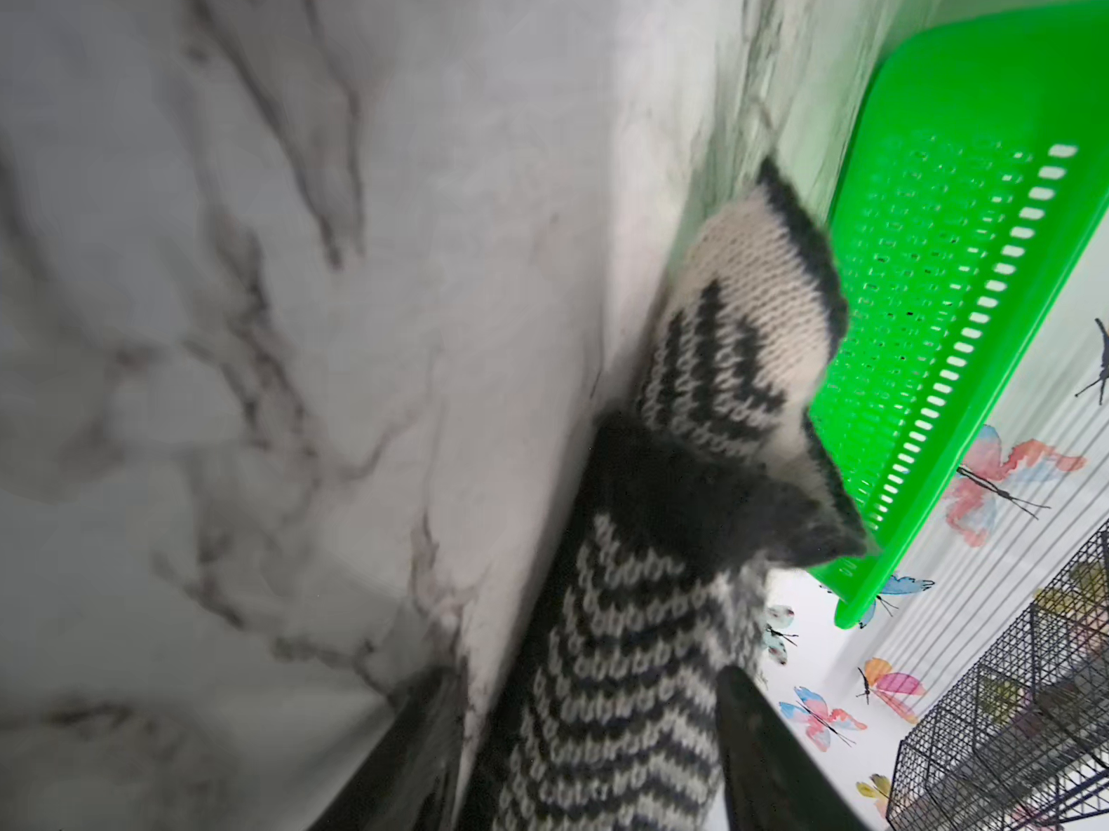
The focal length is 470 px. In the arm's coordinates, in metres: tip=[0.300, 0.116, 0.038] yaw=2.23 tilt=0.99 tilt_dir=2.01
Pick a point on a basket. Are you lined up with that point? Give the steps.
Basket: pixel (1011, 107)
Where the gripper would land if it went straight down: (581, 685)
Error right in the picture ≈ 0.239 m
Error up in the picture ≈ 0.077 m
Picture right, in the arm's axes = (cos(yaw), sin(yaw)) = (cos(2.23), sin(2.23)) = (-0.612, 0.790)
Picture up, in the arm's axes = (-sin(yaw), cos(yaw)) = (-0.790, -0.612)
Move = error right · picture right + error up · picture up = 0.239 · (-0.612, 0.790) + 0.077 · (-0.790, -0.612) = (-0.207, 0.142) m
Target = tip + move = (0.300, 0.116) + (-0.207, 0.142) = (0.093, 0.258) m
Length of the move = √((-0.207)² + 0.142²) = 0.251 m
Lined up (within 0.02 m)? 0.251 ≥ 0.02, so no
